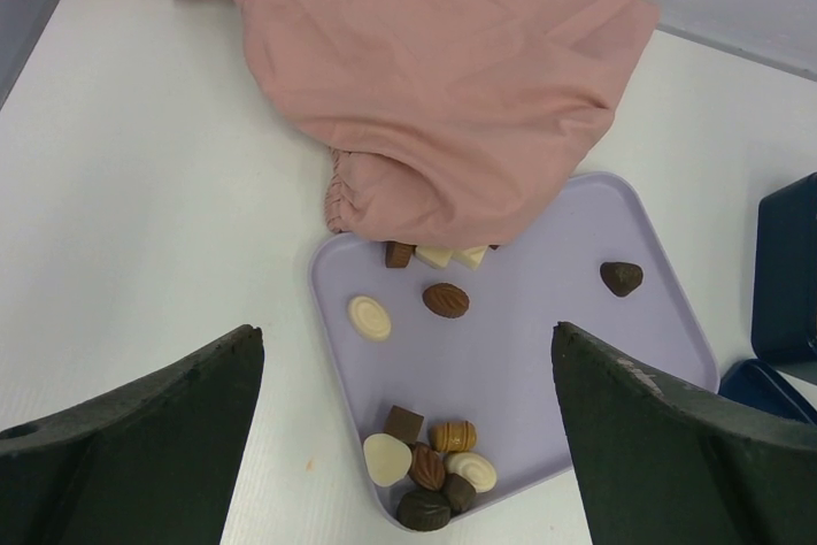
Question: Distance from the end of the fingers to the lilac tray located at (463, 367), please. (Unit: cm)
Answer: The lilac tray located at (463, 367) is 24 centimeters away.

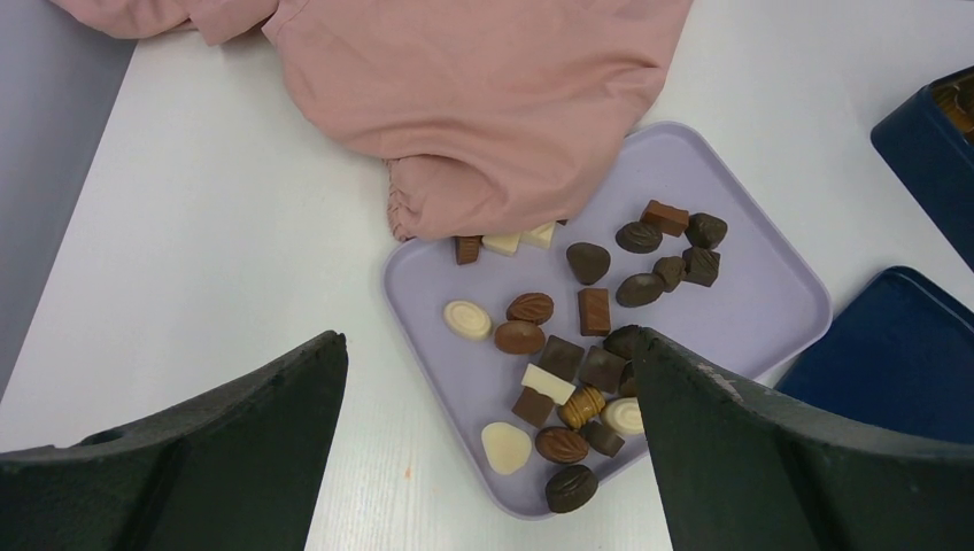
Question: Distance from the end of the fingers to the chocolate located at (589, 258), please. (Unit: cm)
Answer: The chocolate located at (589, 258) is 24 centimeters away.

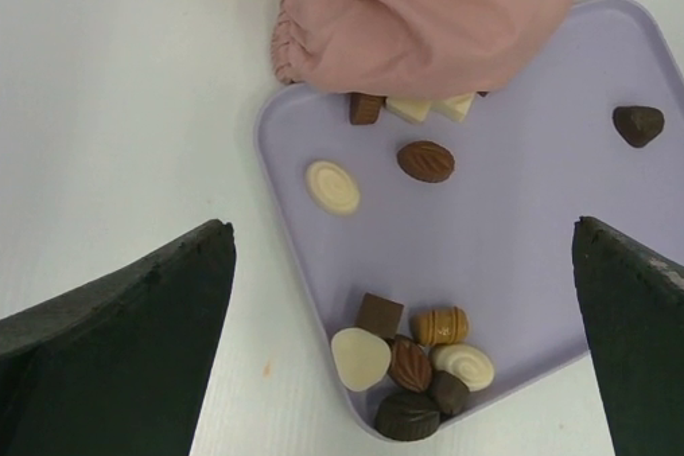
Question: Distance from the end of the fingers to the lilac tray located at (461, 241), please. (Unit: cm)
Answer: The lilac tray located at (461, 241) is 22 centimeters away.

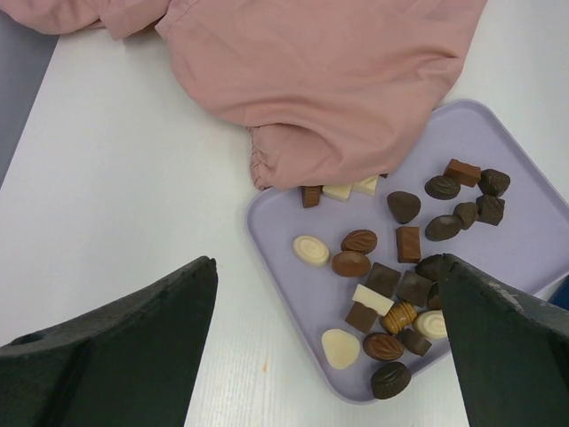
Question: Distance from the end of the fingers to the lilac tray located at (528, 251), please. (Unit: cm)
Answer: The lilac tray located at (528, 251) is 32 centimeters away.

